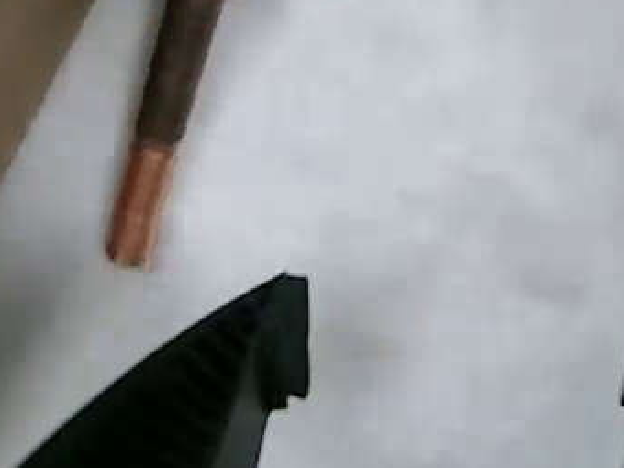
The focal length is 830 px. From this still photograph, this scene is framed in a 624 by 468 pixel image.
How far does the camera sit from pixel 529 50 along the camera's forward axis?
0.515 ft

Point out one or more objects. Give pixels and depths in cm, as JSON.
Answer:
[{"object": "wall", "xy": [21, 21], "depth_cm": 12.6}]

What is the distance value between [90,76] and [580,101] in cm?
9.7

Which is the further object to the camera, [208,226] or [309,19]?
[208,226]

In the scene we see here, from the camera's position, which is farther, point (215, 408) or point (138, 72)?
point (138, 72)

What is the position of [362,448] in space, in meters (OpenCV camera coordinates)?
(0.012, 0.051, 0.199)

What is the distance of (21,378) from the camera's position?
199 mm

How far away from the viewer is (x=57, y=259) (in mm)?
185

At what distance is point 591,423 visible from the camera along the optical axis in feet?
0.626

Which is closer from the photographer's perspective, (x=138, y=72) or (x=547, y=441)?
(x=138, y=72)

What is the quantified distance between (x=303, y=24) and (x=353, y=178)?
1.31 inches

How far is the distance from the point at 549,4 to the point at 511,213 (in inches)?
1.71

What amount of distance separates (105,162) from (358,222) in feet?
0.178

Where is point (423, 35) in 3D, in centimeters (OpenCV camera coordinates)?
(2.1, -3.8, 15.8)

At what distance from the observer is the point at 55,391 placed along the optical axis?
0.199 metres

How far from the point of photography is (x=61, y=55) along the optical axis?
16.3cm

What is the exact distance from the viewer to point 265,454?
0.663 ft

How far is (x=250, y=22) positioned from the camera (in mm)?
159
